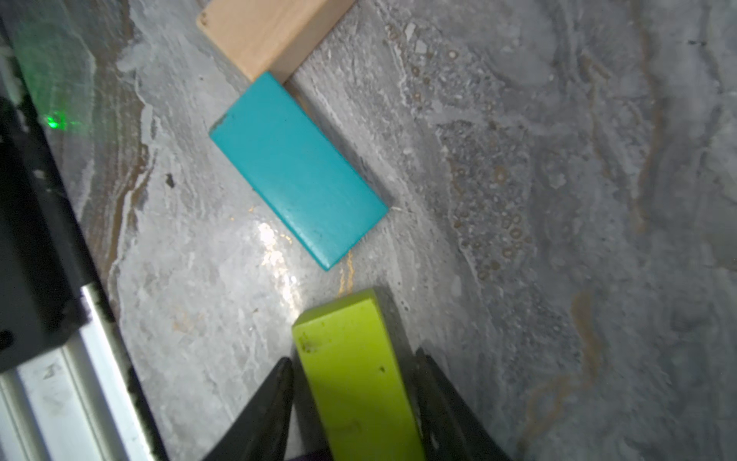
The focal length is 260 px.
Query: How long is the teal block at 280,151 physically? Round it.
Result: Around 6cm
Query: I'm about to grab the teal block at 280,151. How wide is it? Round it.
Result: Around 3cm
